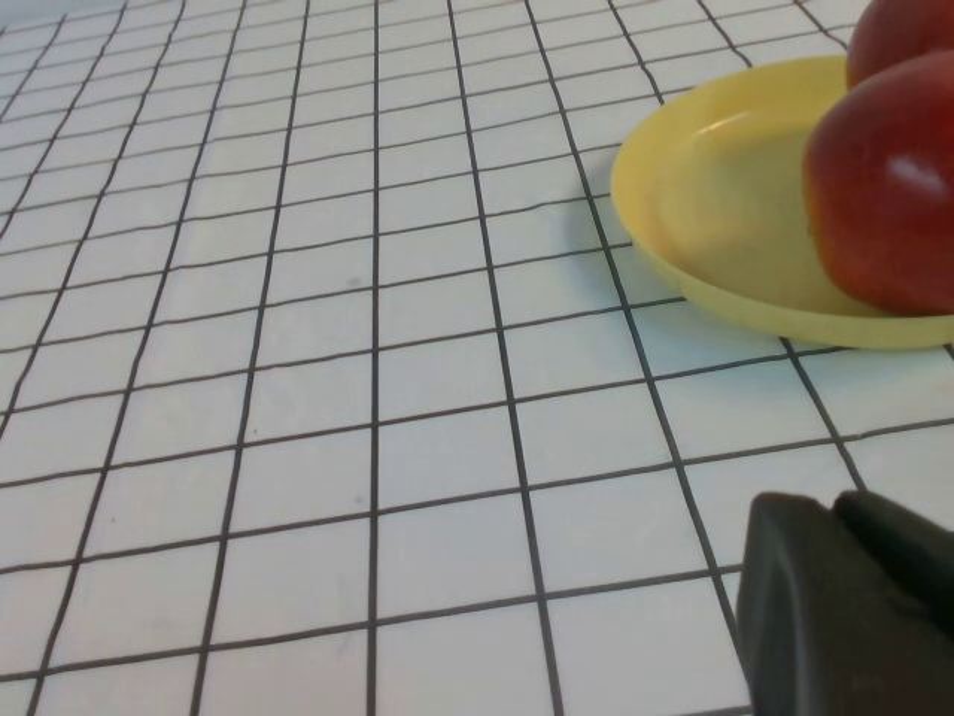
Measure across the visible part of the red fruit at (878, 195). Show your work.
Physical span: about 7.2 cm
Edge pixels: (878, 75), (878, 306)
Apparent span = 306 - 75 = 231 px
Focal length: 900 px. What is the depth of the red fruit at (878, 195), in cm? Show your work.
Depth = focal length * physical span / apparent span = 900 * 7.2 / 231 = 28.1 cm
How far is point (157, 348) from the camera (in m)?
0.369
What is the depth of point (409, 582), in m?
0.267
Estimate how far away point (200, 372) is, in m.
0.354
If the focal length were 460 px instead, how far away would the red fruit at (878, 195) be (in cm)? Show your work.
Depth = focal length * physical span / apparent span = 460 * 7.2 / 231 = 14.3 cm
